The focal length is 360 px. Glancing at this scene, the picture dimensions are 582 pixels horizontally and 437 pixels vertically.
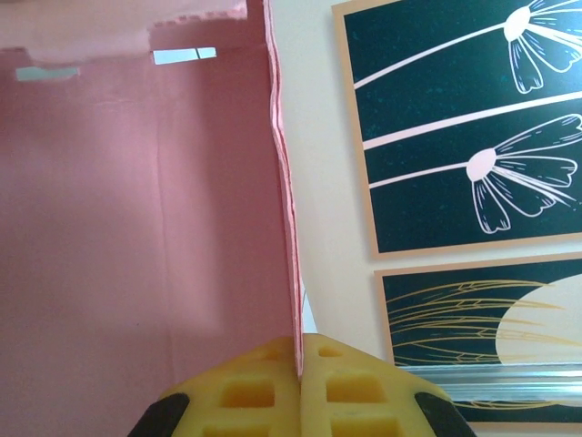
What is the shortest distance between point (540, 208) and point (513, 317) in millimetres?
191

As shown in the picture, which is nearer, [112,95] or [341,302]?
[112,95]

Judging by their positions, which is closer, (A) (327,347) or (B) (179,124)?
(A) (327,347)

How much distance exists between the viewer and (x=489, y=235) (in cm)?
47.7

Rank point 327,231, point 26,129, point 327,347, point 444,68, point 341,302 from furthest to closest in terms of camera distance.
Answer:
point 341,302 → point 327,231 → point 444,68 → point 26,129 → point 327,347

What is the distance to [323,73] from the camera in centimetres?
40.2

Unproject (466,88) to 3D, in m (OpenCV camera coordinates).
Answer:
(0.192, -0.146, 0.389)

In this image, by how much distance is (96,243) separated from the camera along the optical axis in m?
0.11

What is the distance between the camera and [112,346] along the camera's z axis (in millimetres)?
104

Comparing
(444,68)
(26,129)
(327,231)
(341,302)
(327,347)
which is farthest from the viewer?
(341,302)

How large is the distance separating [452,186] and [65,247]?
0.44m

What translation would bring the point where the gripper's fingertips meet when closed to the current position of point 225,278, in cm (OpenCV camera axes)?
(-2.1, -1.8, 1.2)

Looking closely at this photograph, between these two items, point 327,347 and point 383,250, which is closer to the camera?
point 327,347

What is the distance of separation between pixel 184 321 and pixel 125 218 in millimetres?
36

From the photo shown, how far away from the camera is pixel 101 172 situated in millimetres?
109

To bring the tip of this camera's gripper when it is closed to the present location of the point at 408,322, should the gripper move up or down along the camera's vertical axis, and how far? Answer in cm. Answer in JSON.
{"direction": "down", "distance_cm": 12.8}

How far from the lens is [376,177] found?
458 millimetres

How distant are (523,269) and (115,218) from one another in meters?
0.55

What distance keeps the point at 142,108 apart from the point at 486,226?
1.545 feet

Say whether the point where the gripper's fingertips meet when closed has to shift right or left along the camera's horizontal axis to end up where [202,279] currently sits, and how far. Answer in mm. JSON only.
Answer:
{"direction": "left", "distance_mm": 28}

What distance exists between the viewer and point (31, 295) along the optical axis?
99 millimetres

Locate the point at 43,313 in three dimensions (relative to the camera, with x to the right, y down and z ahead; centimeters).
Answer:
(-6.9, 2.6, 9.9)

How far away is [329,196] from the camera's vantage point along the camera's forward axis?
48.0 centimetres

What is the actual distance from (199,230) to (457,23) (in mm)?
378

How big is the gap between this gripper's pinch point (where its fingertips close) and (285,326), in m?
0.01

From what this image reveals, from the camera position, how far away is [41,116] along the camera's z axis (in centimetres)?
10.6

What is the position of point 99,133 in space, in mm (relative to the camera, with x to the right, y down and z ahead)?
(-59, -27, 110)
